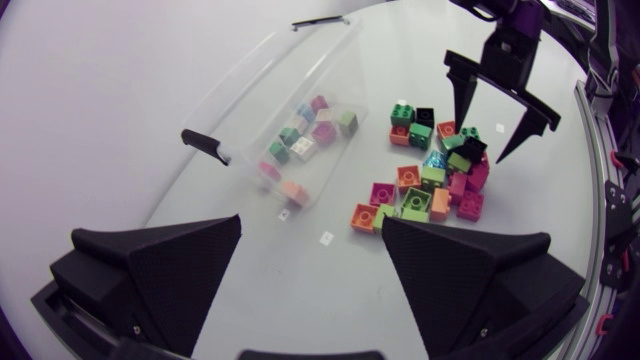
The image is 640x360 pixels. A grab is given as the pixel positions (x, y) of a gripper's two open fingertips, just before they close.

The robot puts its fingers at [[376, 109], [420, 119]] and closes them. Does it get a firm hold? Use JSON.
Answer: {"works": false, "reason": "blocked"}

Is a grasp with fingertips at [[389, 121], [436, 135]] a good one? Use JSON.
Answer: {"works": true}

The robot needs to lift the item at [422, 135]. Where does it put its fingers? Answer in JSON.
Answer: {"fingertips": [[389, 121], [437, 132]]}

